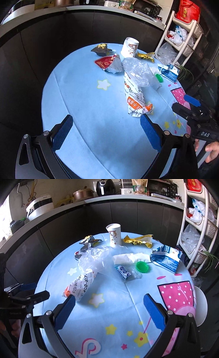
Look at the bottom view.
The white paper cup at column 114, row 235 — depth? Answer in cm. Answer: 28.1 cm
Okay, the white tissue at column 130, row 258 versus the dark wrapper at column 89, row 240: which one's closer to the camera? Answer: the white tissue
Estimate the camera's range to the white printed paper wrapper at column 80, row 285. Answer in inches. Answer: 7.2 in
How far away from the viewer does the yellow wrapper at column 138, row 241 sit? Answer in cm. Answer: 28.4 cm
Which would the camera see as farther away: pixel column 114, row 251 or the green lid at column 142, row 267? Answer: pixel column 114, row 251
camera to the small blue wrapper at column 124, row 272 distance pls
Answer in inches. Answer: 8.4 in
